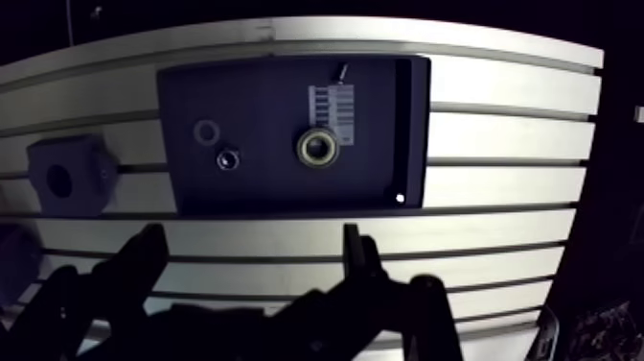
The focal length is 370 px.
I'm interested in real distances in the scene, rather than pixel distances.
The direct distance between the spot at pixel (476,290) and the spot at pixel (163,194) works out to 13.8 inches.
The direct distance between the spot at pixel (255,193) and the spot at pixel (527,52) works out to 11.0 inches.
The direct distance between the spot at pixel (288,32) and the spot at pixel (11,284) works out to 16.2 inches.
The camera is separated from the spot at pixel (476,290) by 15.1 inches.
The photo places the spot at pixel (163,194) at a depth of 12.8 inches.
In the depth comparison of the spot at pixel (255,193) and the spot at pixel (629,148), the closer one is the spot at pixel (255,193).
